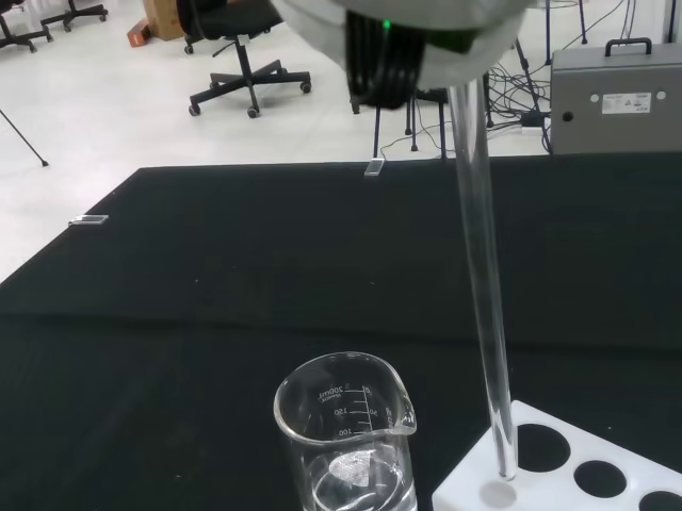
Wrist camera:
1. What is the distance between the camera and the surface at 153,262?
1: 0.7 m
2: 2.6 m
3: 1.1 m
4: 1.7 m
1
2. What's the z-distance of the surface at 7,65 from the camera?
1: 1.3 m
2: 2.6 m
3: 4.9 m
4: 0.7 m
3
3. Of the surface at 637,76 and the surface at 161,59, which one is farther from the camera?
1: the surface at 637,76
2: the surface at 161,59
2
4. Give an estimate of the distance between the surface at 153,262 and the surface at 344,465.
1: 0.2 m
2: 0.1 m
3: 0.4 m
3
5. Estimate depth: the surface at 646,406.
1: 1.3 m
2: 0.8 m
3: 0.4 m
3
